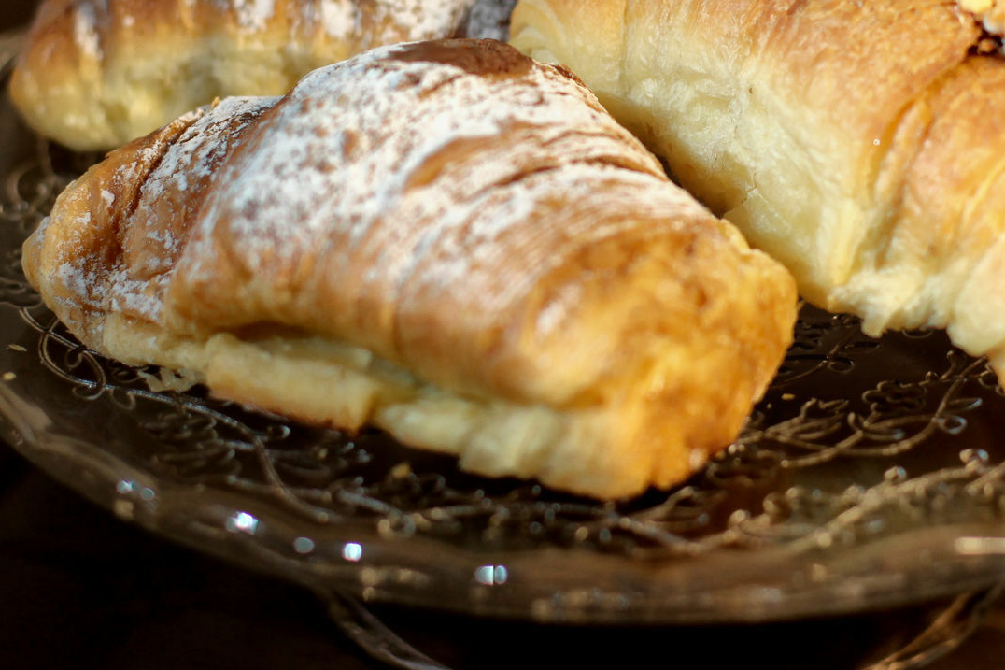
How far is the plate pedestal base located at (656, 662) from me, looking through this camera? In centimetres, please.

Estimated at 44.4 cm.

